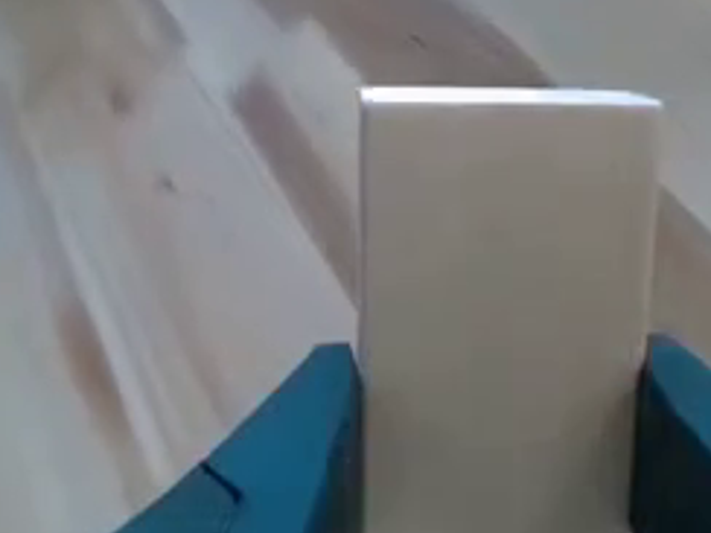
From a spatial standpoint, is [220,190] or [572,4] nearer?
[572,4]

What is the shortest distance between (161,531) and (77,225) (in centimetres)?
32.7

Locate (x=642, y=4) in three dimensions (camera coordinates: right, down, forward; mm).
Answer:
(83, -76, 266)

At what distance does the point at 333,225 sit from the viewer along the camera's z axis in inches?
11.91

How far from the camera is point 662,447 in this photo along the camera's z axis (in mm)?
85

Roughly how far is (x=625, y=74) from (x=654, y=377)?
186mm

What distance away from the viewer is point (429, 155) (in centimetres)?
8.9

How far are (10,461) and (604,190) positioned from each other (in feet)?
1.010

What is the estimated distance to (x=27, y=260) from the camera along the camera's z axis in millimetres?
388

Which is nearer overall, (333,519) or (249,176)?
(333,519)

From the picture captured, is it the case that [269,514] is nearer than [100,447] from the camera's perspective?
Yes

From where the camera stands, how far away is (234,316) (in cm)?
31.3

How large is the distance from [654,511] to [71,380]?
290mm

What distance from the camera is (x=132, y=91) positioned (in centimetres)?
39.0

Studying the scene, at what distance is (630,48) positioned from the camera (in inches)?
10.37

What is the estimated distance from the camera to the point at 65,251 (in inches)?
14.82

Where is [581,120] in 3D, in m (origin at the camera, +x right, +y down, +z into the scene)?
(0.022, -0.014, 0.089)

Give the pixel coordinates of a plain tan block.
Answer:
(511, 350)
